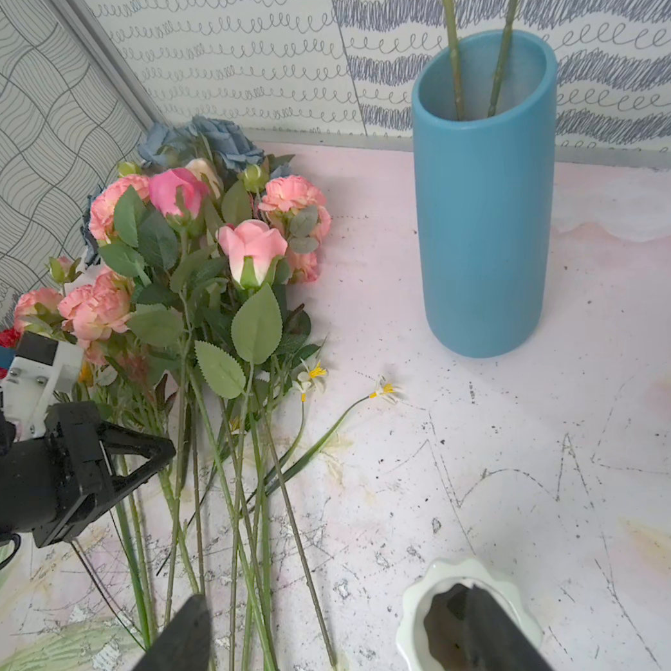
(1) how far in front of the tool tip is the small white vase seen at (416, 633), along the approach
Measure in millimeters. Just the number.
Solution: 45
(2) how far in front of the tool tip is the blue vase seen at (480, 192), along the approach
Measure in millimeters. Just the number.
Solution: 190
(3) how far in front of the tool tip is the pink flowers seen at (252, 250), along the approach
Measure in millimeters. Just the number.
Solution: 325
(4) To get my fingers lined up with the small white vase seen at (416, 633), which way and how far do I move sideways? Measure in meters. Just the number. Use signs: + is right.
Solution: +0.032
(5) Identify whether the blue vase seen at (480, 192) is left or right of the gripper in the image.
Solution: right
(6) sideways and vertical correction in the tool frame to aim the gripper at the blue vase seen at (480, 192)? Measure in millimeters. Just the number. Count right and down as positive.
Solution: (+79, -63)
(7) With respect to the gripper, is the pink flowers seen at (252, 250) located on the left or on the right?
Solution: left
